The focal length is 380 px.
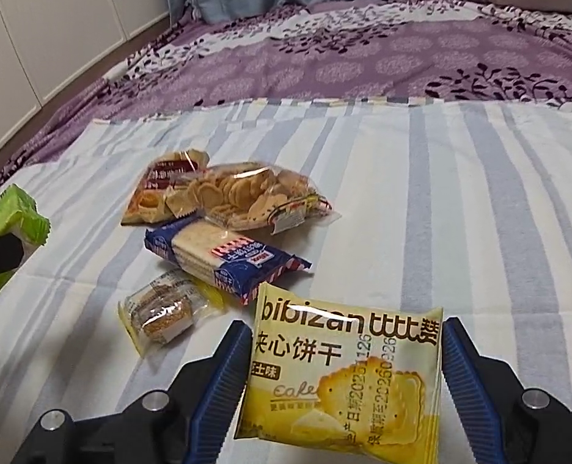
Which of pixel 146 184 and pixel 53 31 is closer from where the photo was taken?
pixel 146 184

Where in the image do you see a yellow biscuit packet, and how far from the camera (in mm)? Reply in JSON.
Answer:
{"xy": [347, 383], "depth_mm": 101}

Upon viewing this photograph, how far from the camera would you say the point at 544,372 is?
0.147 m

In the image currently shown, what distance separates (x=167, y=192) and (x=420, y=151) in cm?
23.0

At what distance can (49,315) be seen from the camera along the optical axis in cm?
28.1

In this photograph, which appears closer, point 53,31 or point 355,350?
point 355,350

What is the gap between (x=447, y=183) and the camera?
279 mm

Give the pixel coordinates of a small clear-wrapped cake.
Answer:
(163, 311)

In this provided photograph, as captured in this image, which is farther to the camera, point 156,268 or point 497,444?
point 156,268

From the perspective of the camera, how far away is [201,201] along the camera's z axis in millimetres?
272

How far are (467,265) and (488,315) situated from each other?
0.040 m

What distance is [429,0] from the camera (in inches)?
38.11

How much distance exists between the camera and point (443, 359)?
0.103m

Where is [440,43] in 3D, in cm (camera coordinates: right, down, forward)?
(32.9, -42.5, 70.8)

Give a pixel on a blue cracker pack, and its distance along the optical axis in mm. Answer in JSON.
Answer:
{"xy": [224, 260], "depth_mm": 229}

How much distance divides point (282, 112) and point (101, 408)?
1.677ft

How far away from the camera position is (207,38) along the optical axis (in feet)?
3.720

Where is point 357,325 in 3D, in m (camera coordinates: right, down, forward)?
(0.021, 0.028, 0.110)

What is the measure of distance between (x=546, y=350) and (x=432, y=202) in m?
0.143

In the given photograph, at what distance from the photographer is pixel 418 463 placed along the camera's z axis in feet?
0.295
